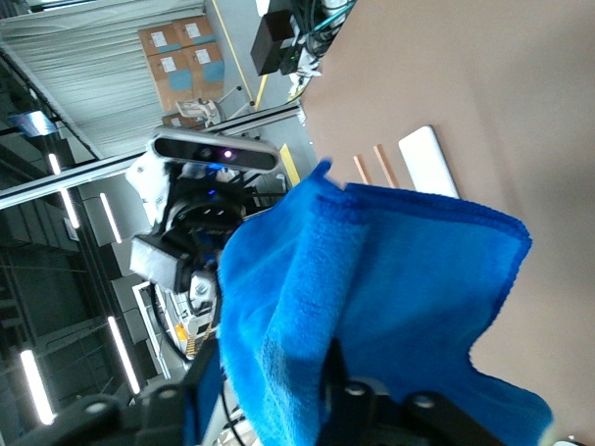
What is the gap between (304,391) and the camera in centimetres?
13.3

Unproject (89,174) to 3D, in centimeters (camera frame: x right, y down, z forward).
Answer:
(-65.1, -15.1, 117.4)

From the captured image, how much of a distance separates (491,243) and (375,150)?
78.8 centimetres

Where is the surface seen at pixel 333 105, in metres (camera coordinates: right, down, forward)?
(0.102, -0.331, 1.065)

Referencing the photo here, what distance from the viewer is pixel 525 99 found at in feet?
1.737

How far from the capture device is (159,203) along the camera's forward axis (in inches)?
12.54

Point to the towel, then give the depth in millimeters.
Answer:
[389,277], 151 millimeters

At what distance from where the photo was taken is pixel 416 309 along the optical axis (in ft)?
0.510

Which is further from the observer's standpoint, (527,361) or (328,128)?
(328,128)

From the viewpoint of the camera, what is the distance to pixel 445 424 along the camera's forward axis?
0.321 ft

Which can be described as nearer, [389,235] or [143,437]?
[143,437]

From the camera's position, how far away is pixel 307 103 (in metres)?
1.228

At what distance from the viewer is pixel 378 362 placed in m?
0.155

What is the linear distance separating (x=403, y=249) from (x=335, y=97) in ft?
3.144

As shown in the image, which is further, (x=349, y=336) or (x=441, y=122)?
(x=441, y=122)

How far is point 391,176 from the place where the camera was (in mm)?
902

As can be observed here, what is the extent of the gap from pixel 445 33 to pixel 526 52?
0.509ft

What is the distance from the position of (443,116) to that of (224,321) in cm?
64.7
